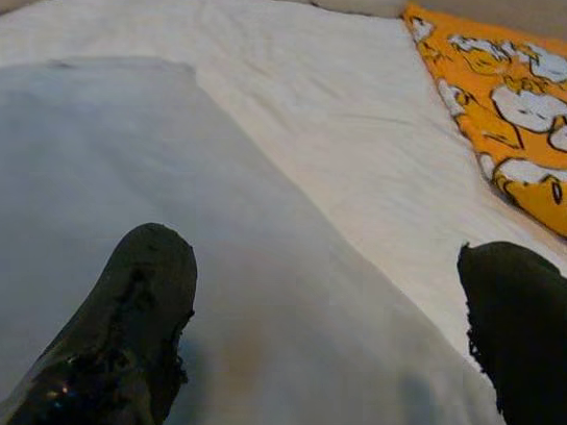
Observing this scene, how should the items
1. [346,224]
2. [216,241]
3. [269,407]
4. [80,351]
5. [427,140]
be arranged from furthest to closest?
[427,140]
[346,224]
[216,241]
[269,407]
[80,351]

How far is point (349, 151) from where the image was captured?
520mm

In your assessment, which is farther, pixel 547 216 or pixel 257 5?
pixel 257 5

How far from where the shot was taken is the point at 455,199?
0.472m

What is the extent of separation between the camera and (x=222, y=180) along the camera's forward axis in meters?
0.204

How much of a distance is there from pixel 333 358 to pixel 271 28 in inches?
31.56

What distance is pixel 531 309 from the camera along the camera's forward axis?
0.246 ft

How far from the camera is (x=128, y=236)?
89 millimetres

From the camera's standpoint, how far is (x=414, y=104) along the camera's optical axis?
65.5 centimetres

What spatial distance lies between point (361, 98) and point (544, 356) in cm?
61.3

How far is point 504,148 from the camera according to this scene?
0.561 meters

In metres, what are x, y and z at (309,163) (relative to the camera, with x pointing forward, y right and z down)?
(0.489, 0.029, -0.056)

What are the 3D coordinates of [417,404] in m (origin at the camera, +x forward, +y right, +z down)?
(0.150, 0.048, 0.069)

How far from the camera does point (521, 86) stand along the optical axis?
75.1 centimetres

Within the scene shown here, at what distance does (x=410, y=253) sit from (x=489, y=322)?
0.317 m

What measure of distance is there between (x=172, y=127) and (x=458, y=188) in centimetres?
37.1

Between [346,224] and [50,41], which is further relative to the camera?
[50,41]

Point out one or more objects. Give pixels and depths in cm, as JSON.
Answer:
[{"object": "grey pillow", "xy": [244, 243], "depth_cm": 17.3}]
